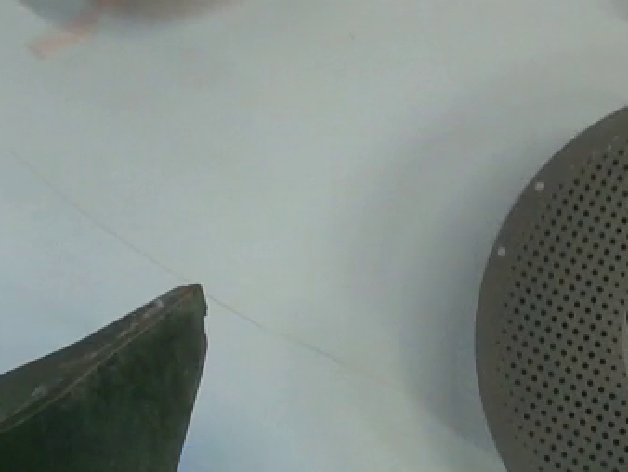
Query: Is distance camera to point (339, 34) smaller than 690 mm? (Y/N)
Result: Y
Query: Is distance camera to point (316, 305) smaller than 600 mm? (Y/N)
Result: Y
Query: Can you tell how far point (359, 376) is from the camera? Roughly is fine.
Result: 358 mm
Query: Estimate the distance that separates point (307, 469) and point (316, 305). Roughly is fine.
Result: 79 mm
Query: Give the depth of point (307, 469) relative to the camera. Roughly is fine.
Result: 361 mm
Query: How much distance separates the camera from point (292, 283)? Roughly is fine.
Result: 377 mm
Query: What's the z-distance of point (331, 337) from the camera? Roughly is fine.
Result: 366 mm
